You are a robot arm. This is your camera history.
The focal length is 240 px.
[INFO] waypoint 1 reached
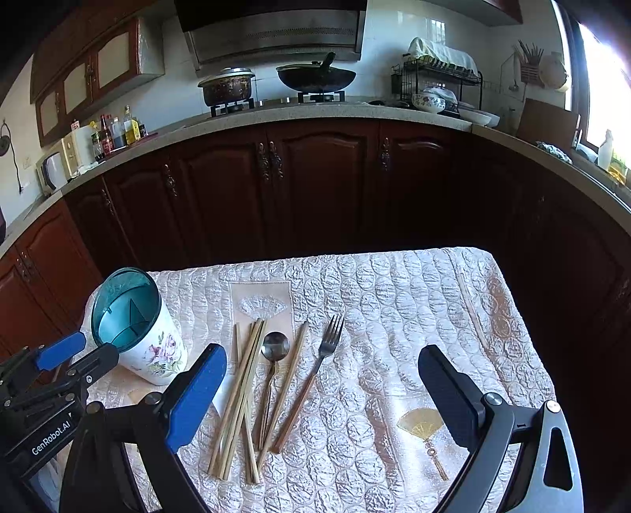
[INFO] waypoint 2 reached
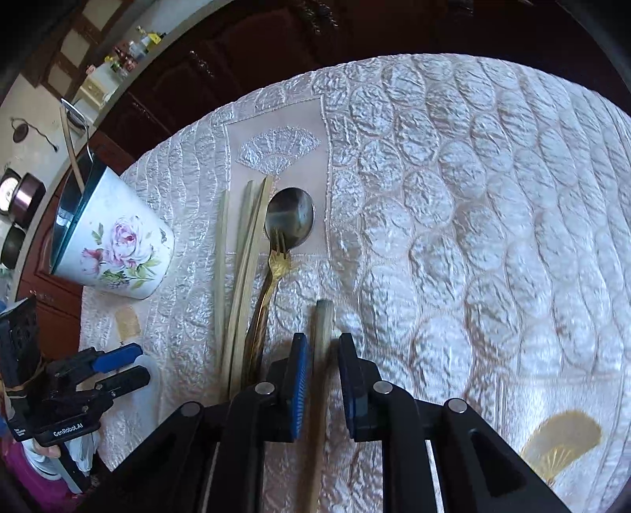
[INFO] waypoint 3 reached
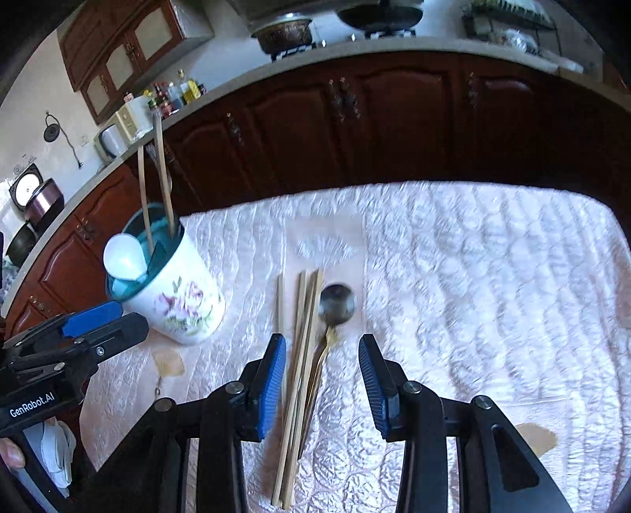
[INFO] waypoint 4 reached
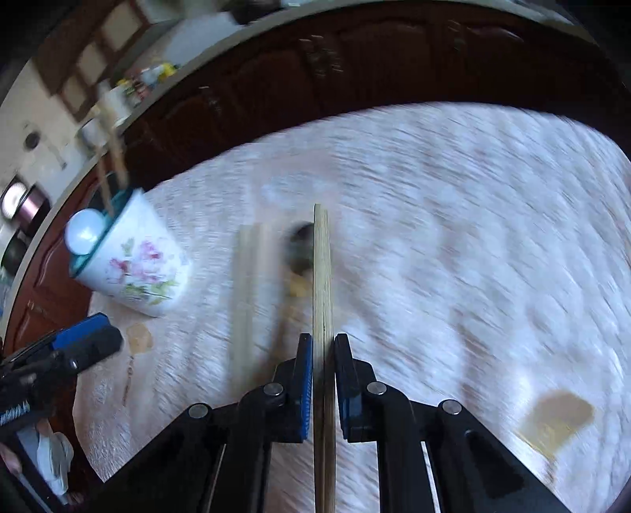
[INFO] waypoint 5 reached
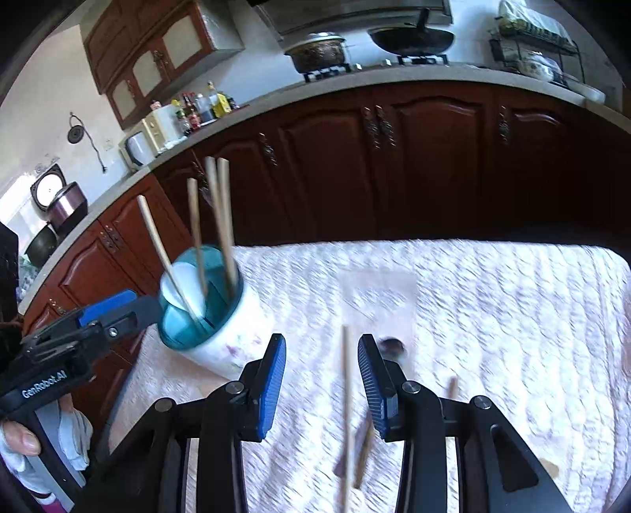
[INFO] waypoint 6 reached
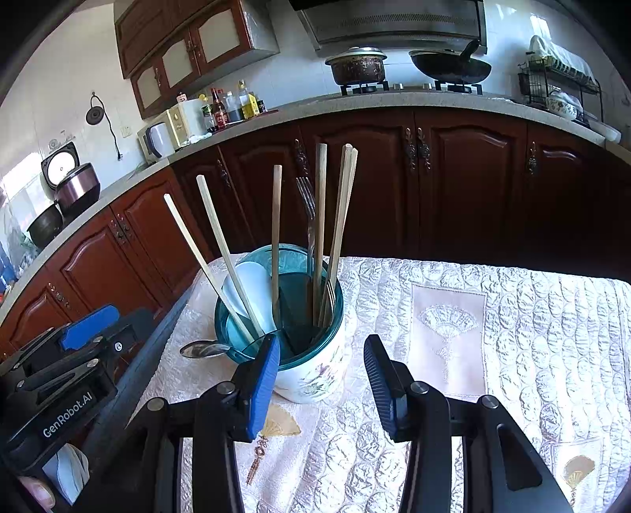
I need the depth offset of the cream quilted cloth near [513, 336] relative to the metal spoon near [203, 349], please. 5.4 cm
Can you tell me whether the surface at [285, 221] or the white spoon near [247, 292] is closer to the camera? the white spoon near [247, 292]
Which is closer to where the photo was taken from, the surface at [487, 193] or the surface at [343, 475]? the surface at [343, 475]
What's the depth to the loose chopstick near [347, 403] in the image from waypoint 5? 23.3 cm
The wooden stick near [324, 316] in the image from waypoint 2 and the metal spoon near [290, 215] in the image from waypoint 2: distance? 6.8 cm
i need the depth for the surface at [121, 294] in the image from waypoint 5 15.9 cm
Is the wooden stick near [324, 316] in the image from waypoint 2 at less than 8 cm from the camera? nope
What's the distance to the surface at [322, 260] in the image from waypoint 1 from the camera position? 39.4 cm
